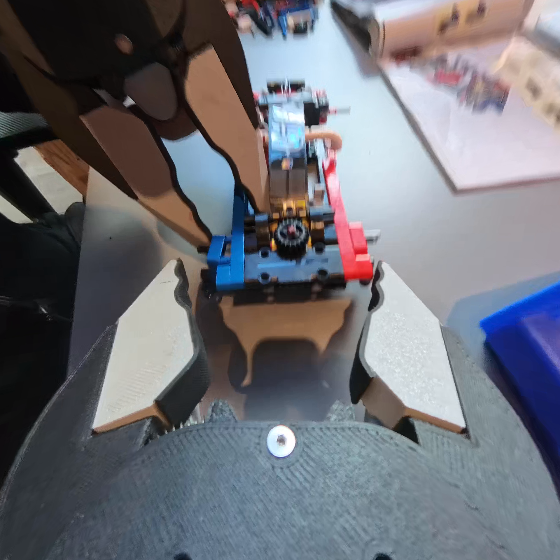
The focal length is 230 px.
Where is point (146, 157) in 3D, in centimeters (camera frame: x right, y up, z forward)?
(-7.0, 6.4, 12.3)

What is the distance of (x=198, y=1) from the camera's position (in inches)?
4.09

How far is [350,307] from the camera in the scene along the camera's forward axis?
0.171 metres

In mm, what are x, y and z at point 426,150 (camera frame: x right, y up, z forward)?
(147, 130, 236)

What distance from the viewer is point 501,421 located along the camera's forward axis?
0.057 metres

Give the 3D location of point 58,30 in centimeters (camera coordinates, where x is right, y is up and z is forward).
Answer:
(-8.9, 10.0, 9.5)

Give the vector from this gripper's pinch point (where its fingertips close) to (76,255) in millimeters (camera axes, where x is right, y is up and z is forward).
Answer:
(-270, 19, 159)

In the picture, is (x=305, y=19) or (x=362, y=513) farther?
(x=305, y=19)

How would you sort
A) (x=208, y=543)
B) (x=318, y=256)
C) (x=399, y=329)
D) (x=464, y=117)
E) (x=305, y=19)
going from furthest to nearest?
1. (x=305, y=19)
2. (x=464, y=117)
3. (x=318, y=256)
4. (x=399, y=329)
5. (x=208, y=543)

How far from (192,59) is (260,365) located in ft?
0.560

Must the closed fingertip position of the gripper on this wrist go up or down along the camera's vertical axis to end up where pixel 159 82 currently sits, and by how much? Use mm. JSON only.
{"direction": "up", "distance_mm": 89}

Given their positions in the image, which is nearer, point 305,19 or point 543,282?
point 543,282

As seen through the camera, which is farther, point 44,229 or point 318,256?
point 44,229

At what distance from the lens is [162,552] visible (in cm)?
3.7

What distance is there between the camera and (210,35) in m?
0.109

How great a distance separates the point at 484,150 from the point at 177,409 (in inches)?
12.68

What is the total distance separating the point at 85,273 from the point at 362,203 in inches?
9.72

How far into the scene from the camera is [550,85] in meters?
0.262

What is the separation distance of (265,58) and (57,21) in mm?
332

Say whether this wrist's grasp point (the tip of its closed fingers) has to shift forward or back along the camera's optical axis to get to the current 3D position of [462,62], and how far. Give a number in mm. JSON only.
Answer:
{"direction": "forward", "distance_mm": 139}

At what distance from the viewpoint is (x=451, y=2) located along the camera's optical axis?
286 millimetres

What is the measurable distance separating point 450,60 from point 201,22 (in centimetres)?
35.1

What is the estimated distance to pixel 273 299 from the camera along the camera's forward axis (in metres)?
0.177

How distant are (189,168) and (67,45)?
0.496ft

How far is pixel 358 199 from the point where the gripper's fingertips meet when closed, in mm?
111

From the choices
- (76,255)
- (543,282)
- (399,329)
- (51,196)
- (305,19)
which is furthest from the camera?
(51,196)

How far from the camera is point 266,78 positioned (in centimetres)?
31.4
